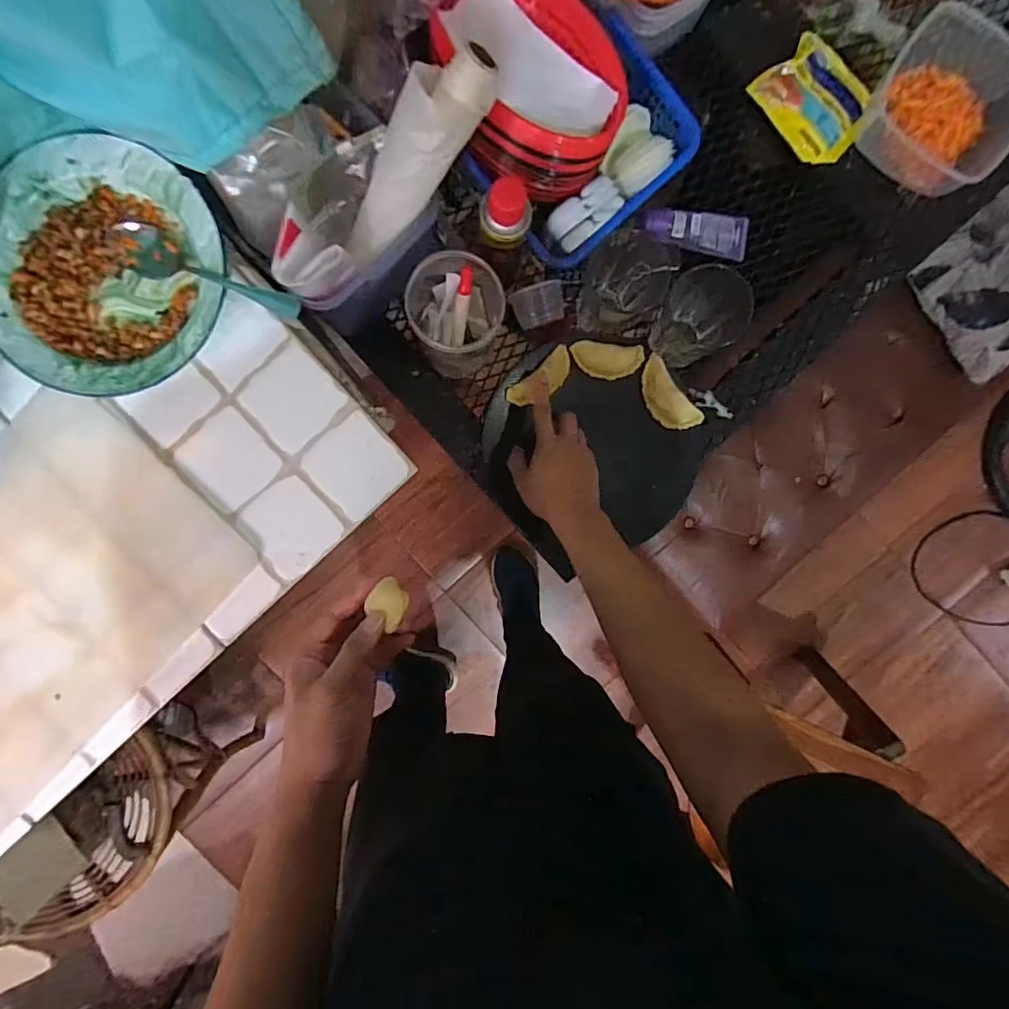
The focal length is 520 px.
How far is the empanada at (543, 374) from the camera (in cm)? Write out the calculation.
Opposite edges: (509, 403), (568, 352)
Physical size across the line of sight ≈ 9.4 cm
Size in the image = sqrt((568 - 509)^2 + (403 - 352)^2) = 78 px
Distance = focal length * physical size / size in the image = 520 * 9.4 / 78 = 62.7 cm
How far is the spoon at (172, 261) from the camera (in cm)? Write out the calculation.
Opposite edges: (114, 229), (294, 321)
Physical size across the line of sight ≈ 18.0 cm
Size in the image = sqrt((294 - 114)^2 + (321 - 229)^2) = 202 px
Distance = focal length * physical size / size in the image = 520 * 18.0 / 202 = 46.3 cm
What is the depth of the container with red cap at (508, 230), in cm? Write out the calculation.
Opposite edges: (521, 179), (497, 274)
Physical size across the line of sight ≈ 10.6 cm
Size in the image = sqrt((521 - 497)^2 + (274 - 179)^2) = 98 px
Distance = focal length * physical size / size in the image = 520 * 10.6 / 98 = 56.2 cm
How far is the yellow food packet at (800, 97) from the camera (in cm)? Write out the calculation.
Opposite edges: (766, 70), (845, 152)
Physical size across the line of sight ≈ 13.9 cm
Size in the image = sqrt((845 - 766)^2 + (152 - 70)^2) = 114 px
Distance = focal length * physical size / size in the image = 520 * 13.9 / 114 = 63.4 cm
